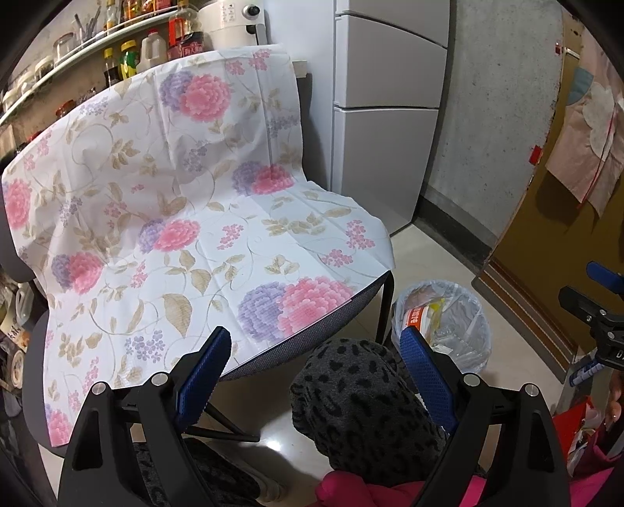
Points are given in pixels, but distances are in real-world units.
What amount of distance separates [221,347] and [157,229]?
0.465 metres

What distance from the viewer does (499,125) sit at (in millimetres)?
579

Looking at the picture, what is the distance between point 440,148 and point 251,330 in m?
1.044

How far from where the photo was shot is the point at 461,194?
2.920 feet

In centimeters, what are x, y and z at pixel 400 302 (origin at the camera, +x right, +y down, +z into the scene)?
(20.1, 8.6, 53.0)

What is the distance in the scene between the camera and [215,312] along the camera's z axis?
30.3cm

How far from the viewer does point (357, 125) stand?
55.1 cm

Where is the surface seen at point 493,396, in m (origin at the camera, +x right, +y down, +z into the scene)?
(0.063, 0.046, 0.057)

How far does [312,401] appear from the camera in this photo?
244mm

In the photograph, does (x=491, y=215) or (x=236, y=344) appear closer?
(x=236, y=344)

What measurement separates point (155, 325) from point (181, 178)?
309 millimetres

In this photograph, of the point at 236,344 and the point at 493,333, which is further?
the point at 493,333

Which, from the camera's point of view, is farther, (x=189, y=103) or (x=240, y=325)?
(x=189, y=103)

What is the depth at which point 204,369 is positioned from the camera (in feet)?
0.258

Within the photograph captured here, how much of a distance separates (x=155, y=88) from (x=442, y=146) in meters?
1.048

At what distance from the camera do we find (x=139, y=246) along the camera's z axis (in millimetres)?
406

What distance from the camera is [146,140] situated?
13.10 inches
